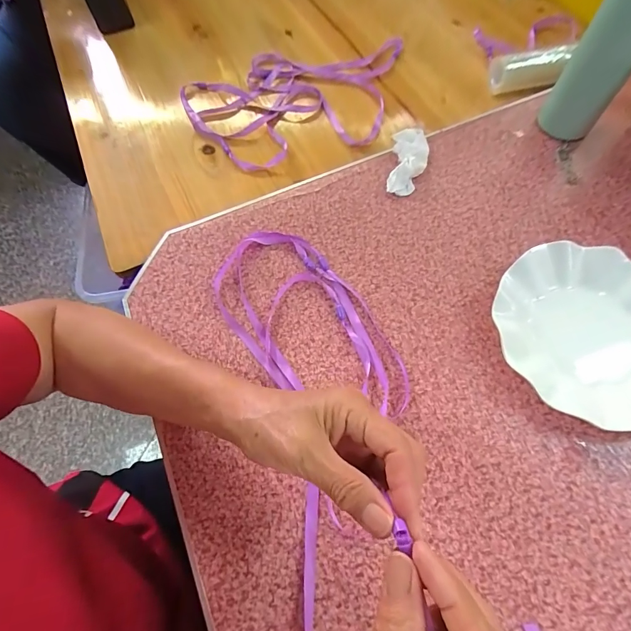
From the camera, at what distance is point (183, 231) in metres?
0.432

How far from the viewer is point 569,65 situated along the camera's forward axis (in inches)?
16.19

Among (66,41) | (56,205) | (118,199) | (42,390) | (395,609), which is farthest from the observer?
(56,205)

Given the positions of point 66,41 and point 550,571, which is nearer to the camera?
point 550,571

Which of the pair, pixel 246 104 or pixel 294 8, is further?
pixel 294 8

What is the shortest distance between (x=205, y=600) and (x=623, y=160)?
2.111ft

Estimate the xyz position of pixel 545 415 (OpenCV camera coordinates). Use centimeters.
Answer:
(21.1, 9.2, 33.5)

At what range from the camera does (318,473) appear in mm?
208

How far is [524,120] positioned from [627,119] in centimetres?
13.3

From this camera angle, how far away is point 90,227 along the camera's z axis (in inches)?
52.78

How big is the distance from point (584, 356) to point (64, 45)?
106.3 centimetres

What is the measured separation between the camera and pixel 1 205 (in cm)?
140.9

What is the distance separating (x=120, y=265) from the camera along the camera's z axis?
0.445 meters

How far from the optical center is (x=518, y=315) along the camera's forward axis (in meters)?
0.359

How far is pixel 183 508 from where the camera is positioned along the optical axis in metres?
0.311

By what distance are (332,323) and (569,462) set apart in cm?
24.4

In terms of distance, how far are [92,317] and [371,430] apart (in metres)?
0.269

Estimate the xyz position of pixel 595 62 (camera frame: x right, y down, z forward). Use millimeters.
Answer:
(304, -275, 396)

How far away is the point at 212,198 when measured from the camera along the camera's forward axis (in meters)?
0.502

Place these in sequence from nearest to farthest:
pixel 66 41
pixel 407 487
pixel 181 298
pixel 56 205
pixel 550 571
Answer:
pixel 407 487
pixel 550 571
pixel 181 298
pixel 66 41
pixel 56 205

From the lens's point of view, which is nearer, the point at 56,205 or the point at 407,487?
the point at 407,487

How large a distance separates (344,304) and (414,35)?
923 mm

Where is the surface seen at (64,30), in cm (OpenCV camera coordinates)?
(-50.3, -56.9, 73.0)
